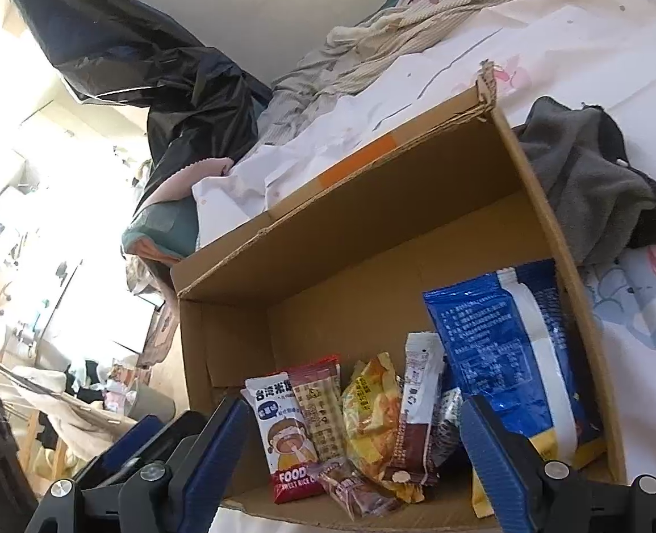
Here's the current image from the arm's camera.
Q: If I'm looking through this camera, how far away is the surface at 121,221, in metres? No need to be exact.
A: Estimated at 2.73 metres.
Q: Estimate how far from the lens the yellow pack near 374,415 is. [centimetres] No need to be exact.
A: 19 centimetres from the camera.
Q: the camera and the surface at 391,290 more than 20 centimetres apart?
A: Yes
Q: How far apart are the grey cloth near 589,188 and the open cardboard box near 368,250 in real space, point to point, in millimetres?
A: Straight line: 176 millimetres.
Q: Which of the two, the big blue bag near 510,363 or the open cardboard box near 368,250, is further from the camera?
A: The open cardboard box is deeper.
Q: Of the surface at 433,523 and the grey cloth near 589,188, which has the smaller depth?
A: Going with the surface at 433,523.
